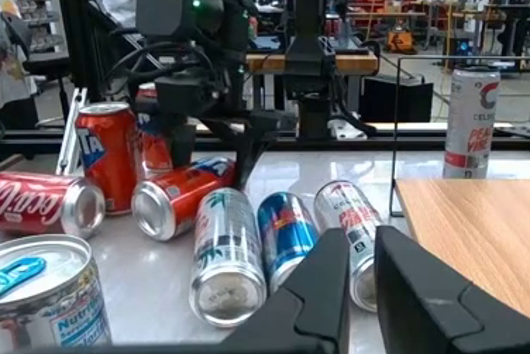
For moving the silver can at pixel (229,292) to the blue can at pixel (289,233), state the direction in the image: up or down.
up
If the robot's other arm moved the silver can at pixel (229,292) into line with this gripper, toward which side of the image would it move it?
right
Need to move the gripper away from the blue can at pixel (289,233) — which way sideways should it go?
right
